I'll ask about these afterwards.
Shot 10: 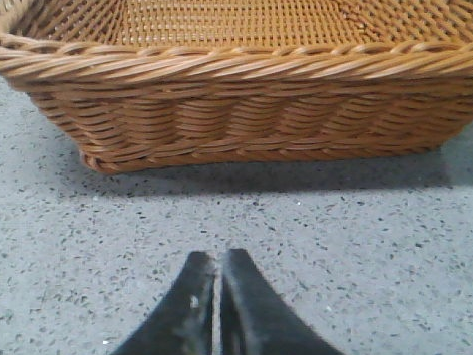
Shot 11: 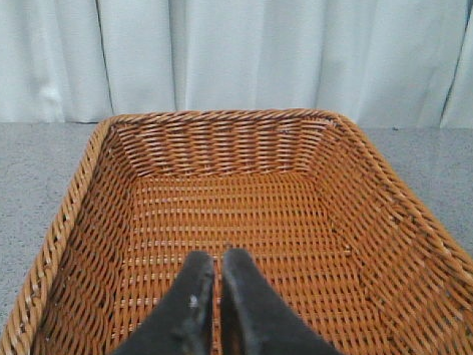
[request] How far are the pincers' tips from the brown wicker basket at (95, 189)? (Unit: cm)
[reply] ~28.0 cm
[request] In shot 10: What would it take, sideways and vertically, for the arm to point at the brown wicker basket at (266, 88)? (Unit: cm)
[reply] 2.0 cm to the right / 3.5 cm up
